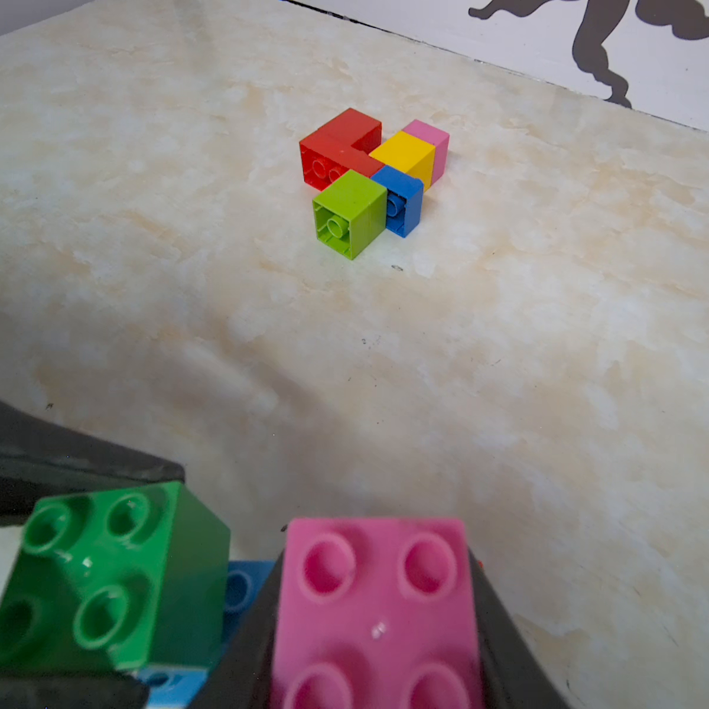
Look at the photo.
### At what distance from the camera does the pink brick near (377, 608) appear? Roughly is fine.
From the viewpoint of this photo, the pink brick near (377, 608) is 63 millimetres away.

